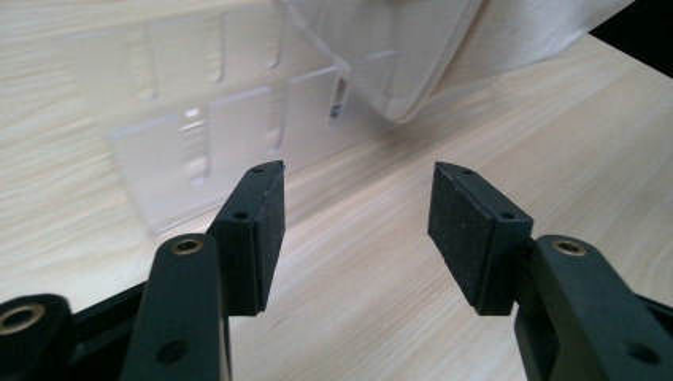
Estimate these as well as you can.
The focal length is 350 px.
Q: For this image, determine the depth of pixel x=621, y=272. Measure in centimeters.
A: About 21 cm.
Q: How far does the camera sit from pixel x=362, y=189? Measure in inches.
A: I'd say 8 in.
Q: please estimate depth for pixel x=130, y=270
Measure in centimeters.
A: Estimated at 16 cm.
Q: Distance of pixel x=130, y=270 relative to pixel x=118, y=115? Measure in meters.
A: ~0.08 m
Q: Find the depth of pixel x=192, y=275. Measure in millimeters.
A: 64 mm, roughly.
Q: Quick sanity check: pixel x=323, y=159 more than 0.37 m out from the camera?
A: nope
